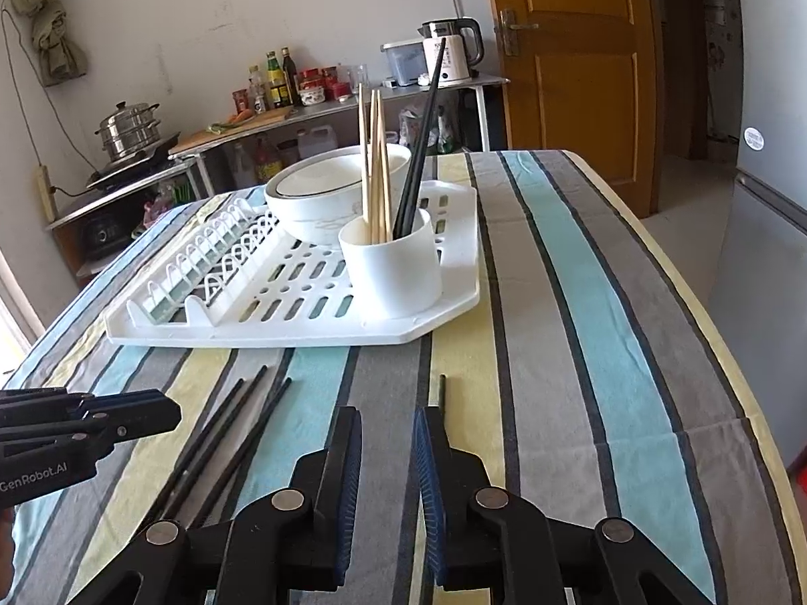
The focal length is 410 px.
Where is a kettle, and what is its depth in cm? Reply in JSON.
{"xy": [460, 62], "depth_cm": 117.7}
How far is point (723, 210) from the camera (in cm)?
170.1
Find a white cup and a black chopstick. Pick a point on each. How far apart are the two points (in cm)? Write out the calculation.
White cup: at (393, 276), depth ≈ 28.0 cm
Black chopstick: at (408, 204), depth ≈ 30.4 cm
Difference in the image plane ≈ 5.9 cm
Depth difference = 30.4 - 28.0 = 2.4 cm
Total distance = √(difference in the image plane² + depth difference²) = √(5.9² + 2.4²) = 6.4 cm
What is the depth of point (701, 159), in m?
2.301
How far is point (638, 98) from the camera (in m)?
1.356
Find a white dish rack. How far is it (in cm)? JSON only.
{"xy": [237, 282], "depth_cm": 38.1}
